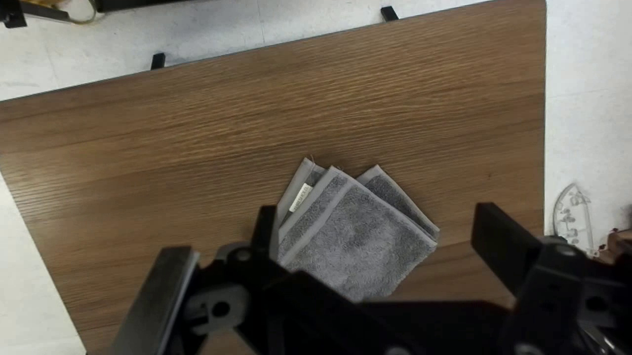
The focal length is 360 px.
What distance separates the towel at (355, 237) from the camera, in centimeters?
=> 46.5
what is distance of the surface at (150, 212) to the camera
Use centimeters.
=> 45.3
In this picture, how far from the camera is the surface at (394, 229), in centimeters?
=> 45.7
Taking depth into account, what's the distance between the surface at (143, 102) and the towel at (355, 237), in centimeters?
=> 29.9
